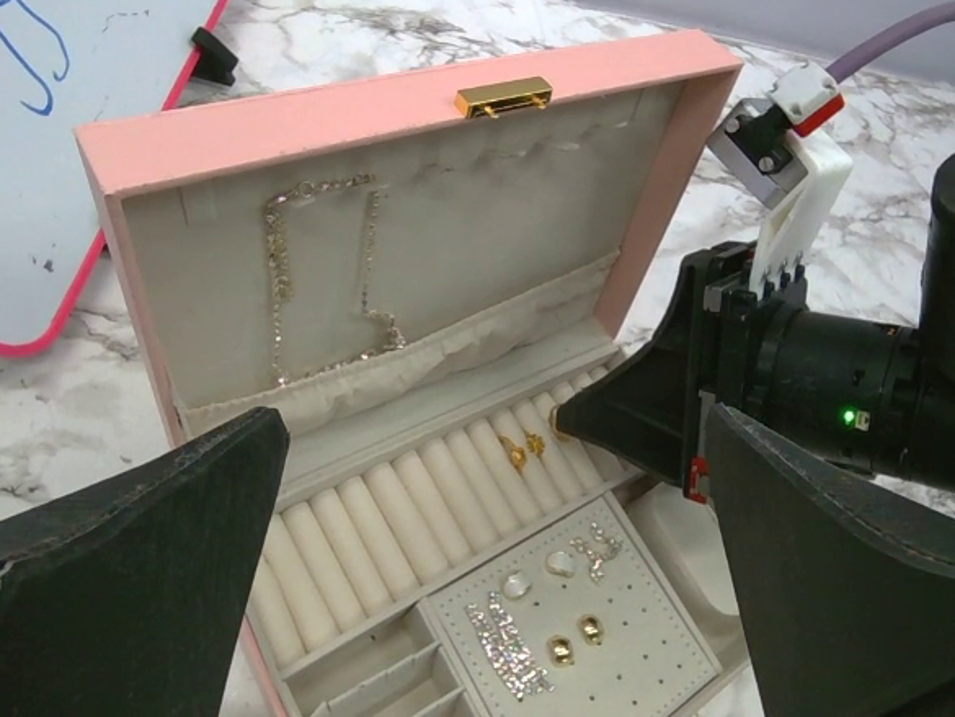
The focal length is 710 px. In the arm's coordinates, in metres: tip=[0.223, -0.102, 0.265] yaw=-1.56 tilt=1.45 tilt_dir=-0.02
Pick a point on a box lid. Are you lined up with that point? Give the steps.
Box lid: pixel (330, 211)
Spot straight below the gripper: (369, 607)
Offset right in the picture ≈ -0.042 m
Offset up in the picture ≈ 0.092 m
Picture right, in the arm's axes = (cos(yaw), sin(yaw)) = (cos(-1.56), sin(-1.56)) = (0.011, -1.000)
Picture up, in the arm's axes = (-sin(yaw), cos(yaw)) = (1.000, 0.011)
Move = offset right * picture right + offset up * picture up = -0.042 * (0.011, -1.000) + 0.092 * (1.000, 0.011) = (0.092, 0.043) m
Goal = tip + move = (0.223, -0.102) + (0.092, 0.043) = (0.315, -0.059) m
Length of the move = sqrt(0.092^2 + 0.043^2) = 0.102 m
Lined up (within 0.02 m)? 0.102 >= 0.02, so no
